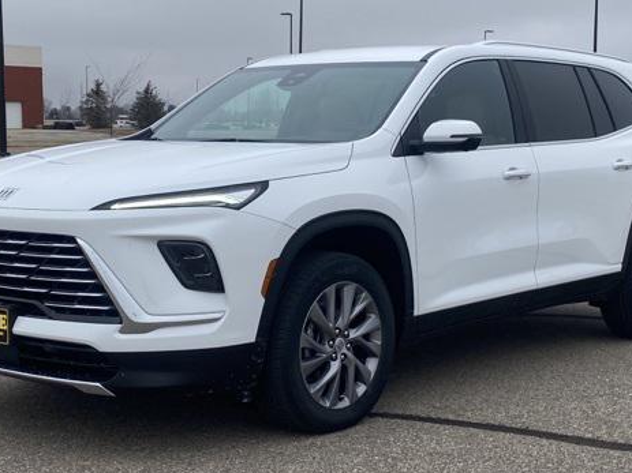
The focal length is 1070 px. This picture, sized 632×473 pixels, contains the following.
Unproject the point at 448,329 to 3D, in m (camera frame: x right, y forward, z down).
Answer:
(0.67, 5.43, 0.47)

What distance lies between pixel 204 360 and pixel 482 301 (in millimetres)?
1787

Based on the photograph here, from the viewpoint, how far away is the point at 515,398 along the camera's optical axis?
5.47 metres

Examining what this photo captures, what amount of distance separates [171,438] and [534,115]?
9.16 feet

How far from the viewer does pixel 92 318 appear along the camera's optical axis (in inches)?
168

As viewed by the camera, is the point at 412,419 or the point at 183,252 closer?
the point at 183,252

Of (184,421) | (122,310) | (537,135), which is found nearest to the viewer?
(122,310)

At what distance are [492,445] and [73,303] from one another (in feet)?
6.29

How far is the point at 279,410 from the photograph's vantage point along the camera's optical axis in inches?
183

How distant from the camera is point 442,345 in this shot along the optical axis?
6792 millimetres

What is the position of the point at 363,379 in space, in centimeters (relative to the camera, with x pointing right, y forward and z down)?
(22, 494, 66)

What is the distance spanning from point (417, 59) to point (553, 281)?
148 centimetres

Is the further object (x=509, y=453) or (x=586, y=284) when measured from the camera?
(x=586, y=284)

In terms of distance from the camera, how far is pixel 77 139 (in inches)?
2023

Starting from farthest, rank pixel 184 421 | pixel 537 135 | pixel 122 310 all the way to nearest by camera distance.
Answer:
pixel 537 135 > pixel 184 421 > pixel 122 310

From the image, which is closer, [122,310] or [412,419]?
[122,310]

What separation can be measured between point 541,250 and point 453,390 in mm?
943

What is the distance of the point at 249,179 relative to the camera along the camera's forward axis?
4.49 m

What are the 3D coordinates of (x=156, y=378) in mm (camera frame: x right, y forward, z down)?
(-639, 4279, 568)

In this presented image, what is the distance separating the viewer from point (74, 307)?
14.0 feet

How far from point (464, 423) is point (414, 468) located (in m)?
0.72

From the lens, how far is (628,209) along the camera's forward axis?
6.58 meters

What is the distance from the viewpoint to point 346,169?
191 inches
